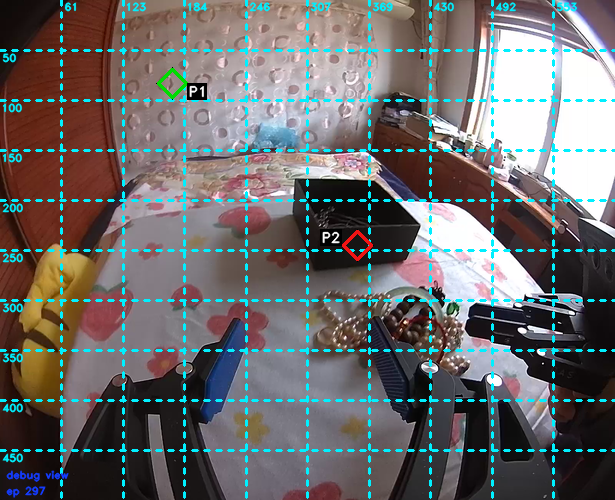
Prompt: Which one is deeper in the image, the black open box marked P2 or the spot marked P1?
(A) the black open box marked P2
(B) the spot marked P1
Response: (B)

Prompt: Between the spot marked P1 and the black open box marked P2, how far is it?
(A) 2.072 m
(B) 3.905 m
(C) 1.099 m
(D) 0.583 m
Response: (A)

